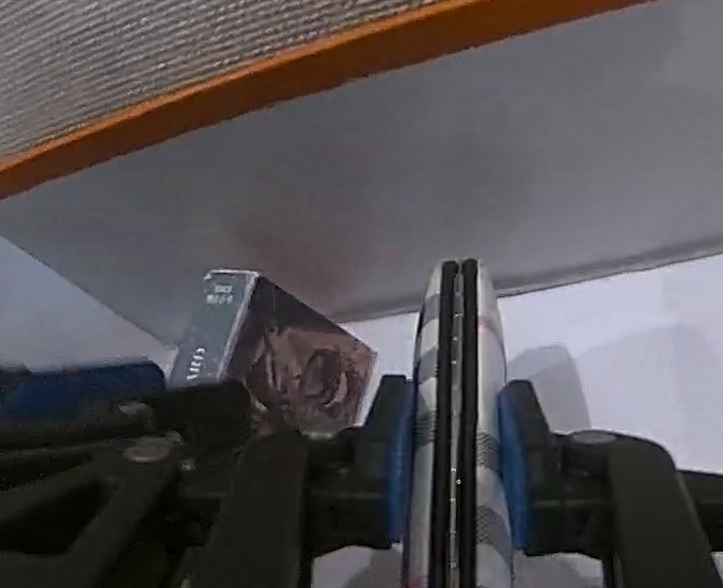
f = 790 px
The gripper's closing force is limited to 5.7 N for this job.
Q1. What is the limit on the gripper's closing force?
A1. 5.7 N

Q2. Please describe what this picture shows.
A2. A black gripper with blue pads holds a thin plaid case upright, with a dark box with a face pictured on it behind it, near a grey wall with an orange edge.

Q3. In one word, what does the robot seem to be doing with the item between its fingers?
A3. Gripping

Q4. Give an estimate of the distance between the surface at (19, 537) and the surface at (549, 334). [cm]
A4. Approx. 16.0 cm.

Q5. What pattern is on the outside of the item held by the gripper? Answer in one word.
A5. Plaid

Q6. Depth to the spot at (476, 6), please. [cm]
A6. Approx. 13.5 cm.

